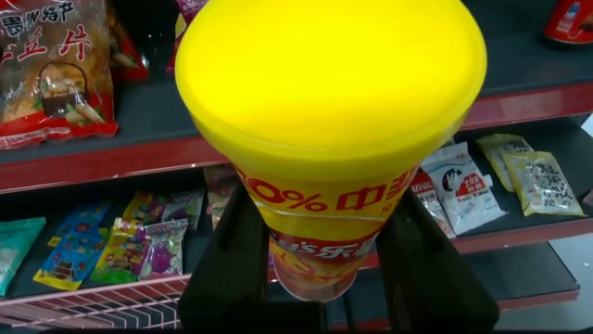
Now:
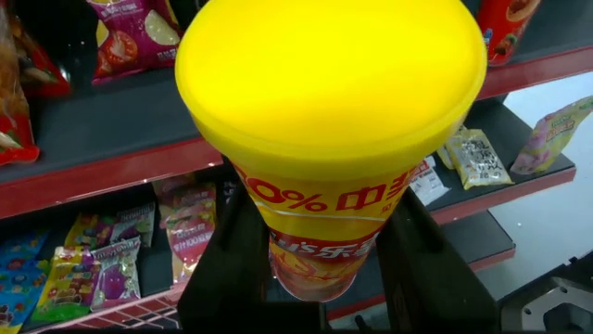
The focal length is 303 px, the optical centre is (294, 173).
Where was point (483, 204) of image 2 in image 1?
[543, 235]
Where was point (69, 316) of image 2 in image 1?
[120, 281]
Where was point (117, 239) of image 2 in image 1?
[167, 218]
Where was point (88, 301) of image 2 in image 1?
[137, 270]
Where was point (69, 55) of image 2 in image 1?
[150, 44]
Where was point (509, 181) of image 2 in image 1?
[580, 213]
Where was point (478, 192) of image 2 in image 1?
[540, 220]
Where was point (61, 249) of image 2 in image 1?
[120, 220]
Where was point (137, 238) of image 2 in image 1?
[185, 220]
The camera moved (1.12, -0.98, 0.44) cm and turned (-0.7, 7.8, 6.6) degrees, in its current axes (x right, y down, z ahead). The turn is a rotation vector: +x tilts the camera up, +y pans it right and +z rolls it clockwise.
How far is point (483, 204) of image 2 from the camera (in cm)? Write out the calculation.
Same point in image 1: (543, 235)
Lens distortion: small
With the camera's turn undone = (543, 235) rotated by (0.7, -7.8, -6.6) degrees = (485, 202)
Disparity in x = 485 - 483 = 2 px, too small to triangulate
Depth by eye: about 80.3 cm
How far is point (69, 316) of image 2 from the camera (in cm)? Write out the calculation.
Same point in image 1: (120, 281)
Lens distortion: small
With the camera's turn undone = (120, 281) rotated by (0.7, -7.8, -6.6) degrees = (76, 310)
Disparity in x = 76 - 69 = 7 px, too small to triangulate
Depth by eye: about 62.3 cm
